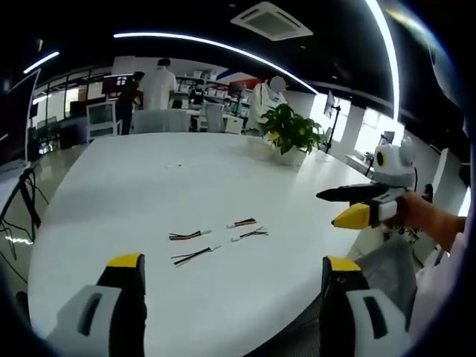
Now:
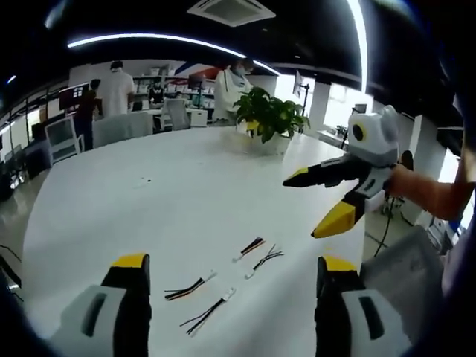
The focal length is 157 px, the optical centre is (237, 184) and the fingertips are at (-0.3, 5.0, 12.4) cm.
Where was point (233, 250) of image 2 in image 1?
[229, 220]
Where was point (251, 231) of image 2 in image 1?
[248, 213]
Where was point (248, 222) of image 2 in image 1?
[248, 207]
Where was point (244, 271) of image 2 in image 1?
[232, 235]
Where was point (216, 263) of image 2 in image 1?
[213, 224]
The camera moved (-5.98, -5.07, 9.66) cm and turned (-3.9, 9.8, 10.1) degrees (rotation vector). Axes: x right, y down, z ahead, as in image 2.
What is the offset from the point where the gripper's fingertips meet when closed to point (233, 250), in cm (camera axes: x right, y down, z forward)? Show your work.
Same point in image 1: (229, 220)
Lens distortion: too large to triangulate
Depth ≈ 27.1 cm
Right of the camera ≈ -0.7 cm
Down from the camera ≈ 12.1 cm
Offset = (right, down, depth) - fingertips = (-0.7, 12.1, 27.1) - (-0.3, 5.0, 12.4) = (-0.4, 7.1, 14.7) cm
Between the fingers? no
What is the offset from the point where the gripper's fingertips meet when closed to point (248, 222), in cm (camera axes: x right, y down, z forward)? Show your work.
Same point in image 1: (248, 207)
Lens distortion: small
Corrected for the turn = (248, 207) rotated by (3.9, -9.8, -10.1) degrees = (224, 196)
Parallax in y = 196 - 222 = -26 px
Pixels from centre = 196 - 184 = 12 px
Depth = (focal length * move down - pixels from centre * move ahead) / parallax = (157 * (-5.07) - 12 * 9.66) / (-26) = (-795.99 - 115.92) / (-26) = -911.91 / (-26) = 35.1 cm
Right of the camera ≈ 2.6 cm
Down from the camera ≈ 8.6 cm
Offset = (right, down, depth) - fingertips = (2.6, 8.6, 35.1) - (-0.3, 5.0, 12.4) = (2.9, 3.6, 22.7) cm
Between the fingers? no
